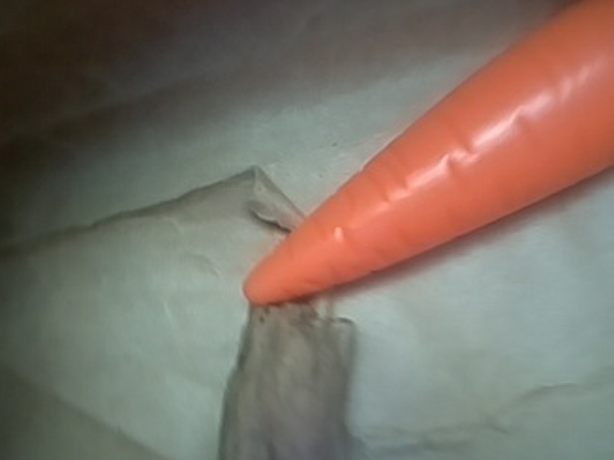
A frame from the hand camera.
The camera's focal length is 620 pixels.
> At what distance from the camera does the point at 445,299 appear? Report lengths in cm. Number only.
13.0
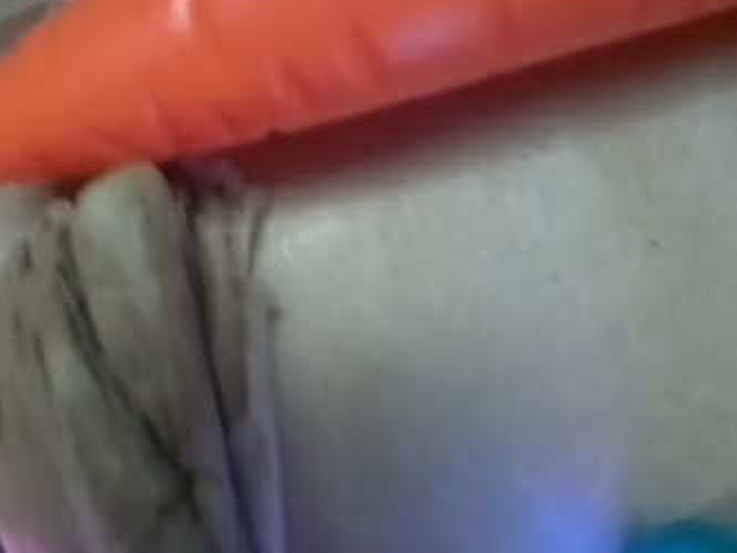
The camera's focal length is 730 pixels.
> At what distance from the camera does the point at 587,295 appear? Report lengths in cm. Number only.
6.8
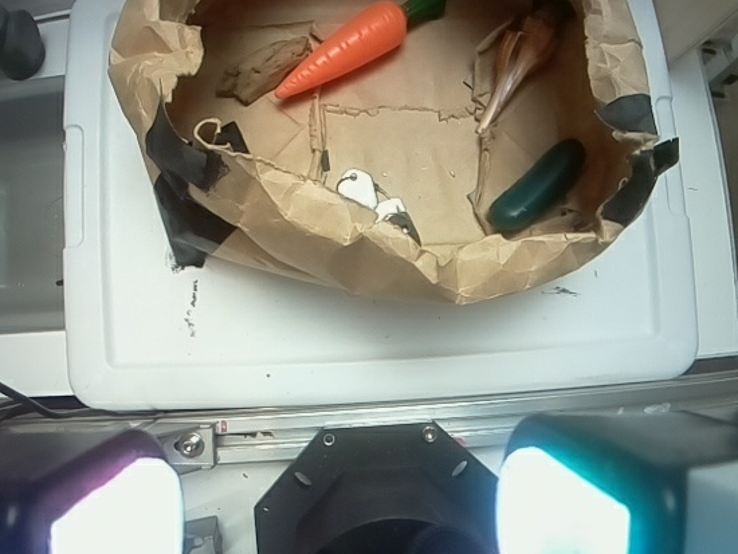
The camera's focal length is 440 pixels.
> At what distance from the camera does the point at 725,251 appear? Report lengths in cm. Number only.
30.3
